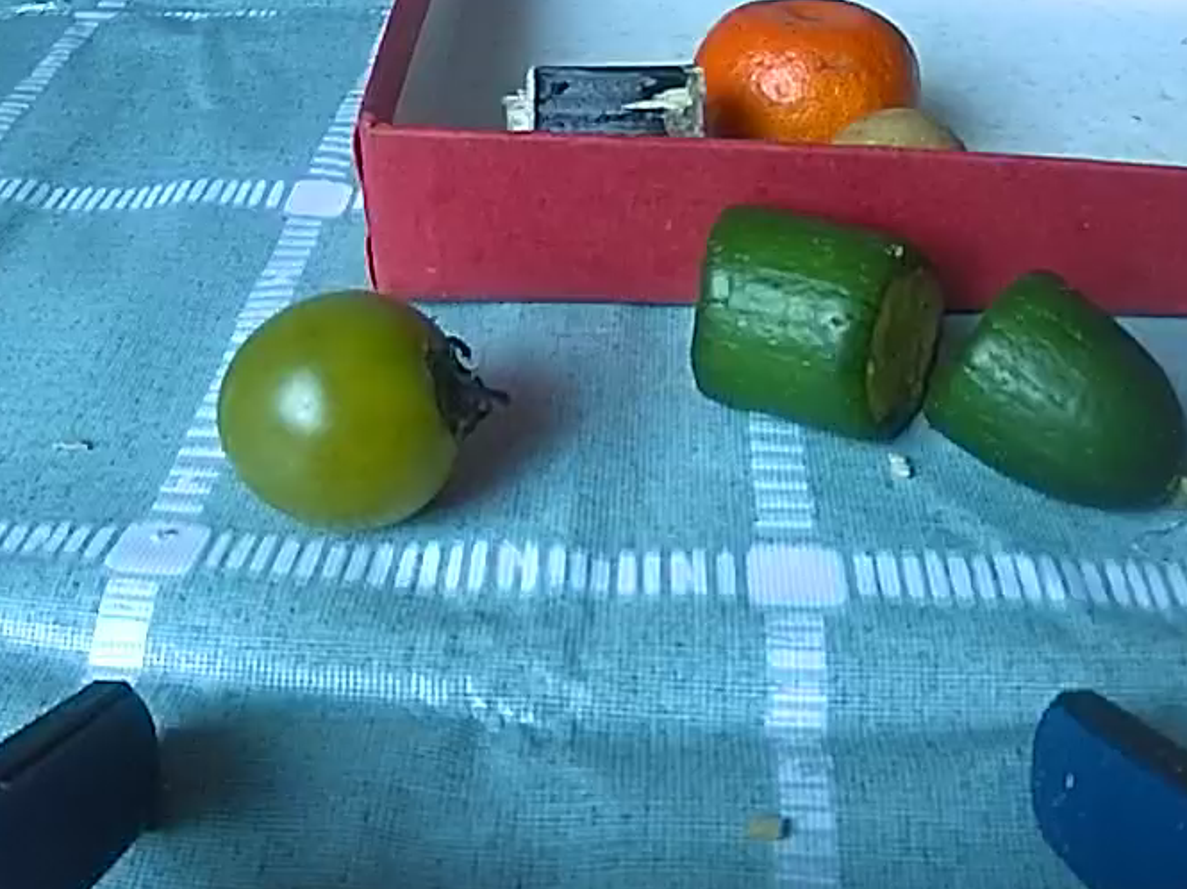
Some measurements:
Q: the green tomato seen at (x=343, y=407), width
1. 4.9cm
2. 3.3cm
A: 2. 3.3cm
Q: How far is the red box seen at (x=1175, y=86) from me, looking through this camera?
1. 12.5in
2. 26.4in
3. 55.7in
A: 1. 12.5in
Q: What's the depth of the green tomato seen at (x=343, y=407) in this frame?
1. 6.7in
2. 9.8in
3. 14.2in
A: 1. 6.7in
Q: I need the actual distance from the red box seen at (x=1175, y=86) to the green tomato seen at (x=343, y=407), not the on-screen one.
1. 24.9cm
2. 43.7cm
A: 1. 24.9cm
